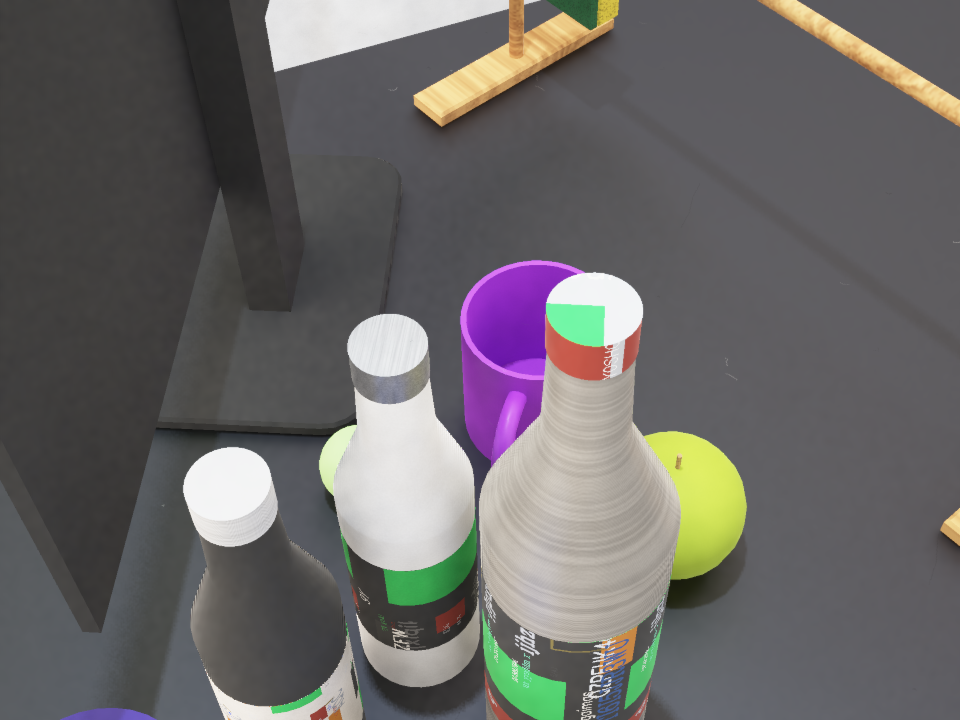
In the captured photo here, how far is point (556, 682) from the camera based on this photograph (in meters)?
0.540

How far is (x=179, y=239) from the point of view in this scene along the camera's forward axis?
2.146 ft

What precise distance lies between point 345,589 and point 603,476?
0.897ft

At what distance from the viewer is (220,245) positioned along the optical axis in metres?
0.836

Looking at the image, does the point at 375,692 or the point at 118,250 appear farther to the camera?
the point at 375,692

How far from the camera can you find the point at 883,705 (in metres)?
0.651

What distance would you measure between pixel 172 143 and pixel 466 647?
0.917ft

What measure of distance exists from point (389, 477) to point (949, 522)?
0.328 m

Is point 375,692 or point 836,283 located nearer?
point 375,692

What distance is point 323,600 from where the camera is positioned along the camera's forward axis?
52.2 centimetres

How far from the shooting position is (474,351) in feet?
2.242

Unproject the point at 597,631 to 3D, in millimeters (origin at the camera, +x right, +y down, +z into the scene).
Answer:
(44, 102, 505)

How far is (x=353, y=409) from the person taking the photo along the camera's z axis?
755mm

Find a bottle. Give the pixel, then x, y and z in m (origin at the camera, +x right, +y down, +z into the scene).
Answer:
(406, 513), at (-0.030, 0.062, 0.545)

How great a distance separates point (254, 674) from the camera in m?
0.515

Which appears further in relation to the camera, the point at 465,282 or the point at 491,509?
the point at 465,282

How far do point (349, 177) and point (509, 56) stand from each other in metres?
0.157

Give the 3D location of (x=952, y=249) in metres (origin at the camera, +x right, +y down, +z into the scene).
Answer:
(0.294, -0.069, 0.836)
